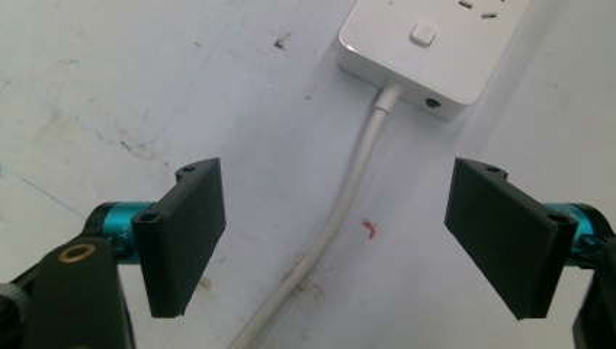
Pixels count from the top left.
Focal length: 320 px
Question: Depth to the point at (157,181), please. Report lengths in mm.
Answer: 209

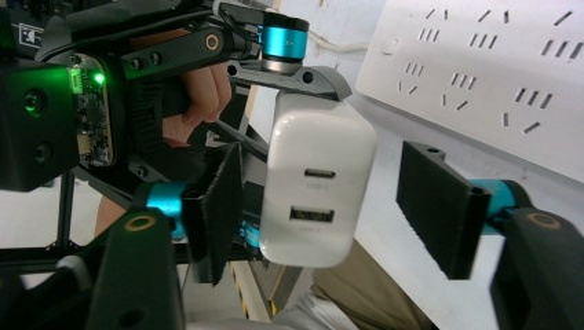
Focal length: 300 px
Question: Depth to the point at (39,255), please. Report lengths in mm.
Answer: 1053

